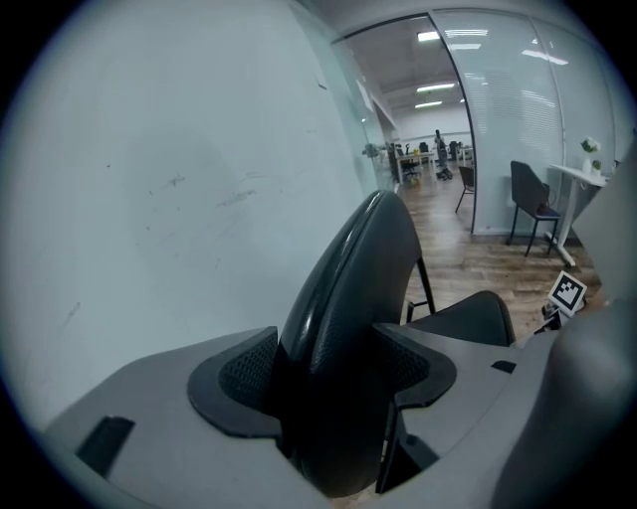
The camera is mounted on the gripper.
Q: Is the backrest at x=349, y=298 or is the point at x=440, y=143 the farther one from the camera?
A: the point at x=440, y=143
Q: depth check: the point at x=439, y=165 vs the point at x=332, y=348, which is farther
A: the point at x=439, y=165
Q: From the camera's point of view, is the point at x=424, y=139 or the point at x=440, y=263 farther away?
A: the point at x=424, y=139
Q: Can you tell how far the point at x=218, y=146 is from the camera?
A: around 24 centimeters
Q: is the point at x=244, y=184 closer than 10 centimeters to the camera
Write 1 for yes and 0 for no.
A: 0
